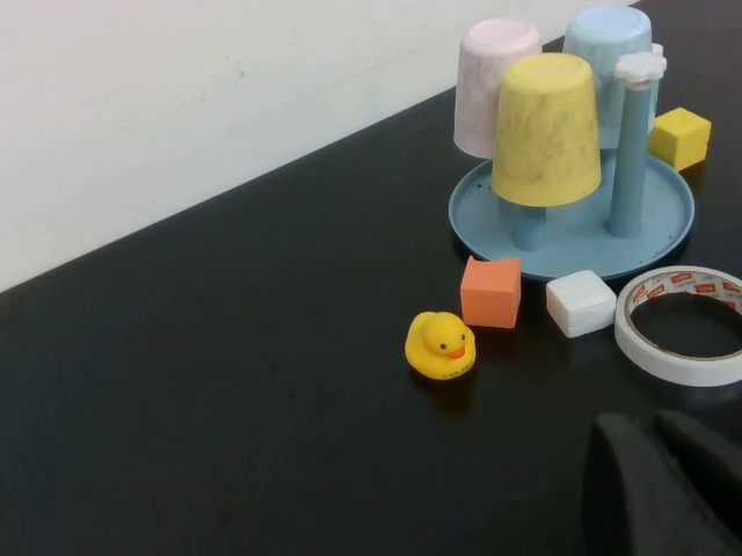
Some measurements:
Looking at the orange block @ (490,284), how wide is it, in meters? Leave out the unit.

0.039

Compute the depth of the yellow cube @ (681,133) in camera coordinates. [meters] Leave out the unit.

0.578

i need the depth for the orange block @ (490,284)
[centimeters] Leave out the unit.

47.2

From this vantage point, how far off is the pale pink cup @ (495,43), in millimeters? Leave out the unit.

473

